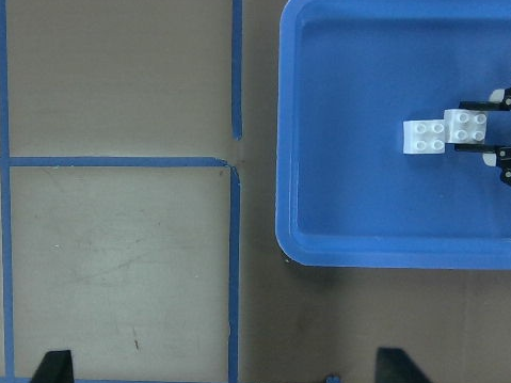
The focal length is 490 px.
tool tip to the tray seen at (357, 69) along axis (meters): 0.351
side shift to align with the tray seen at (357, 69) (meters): right by 0.153
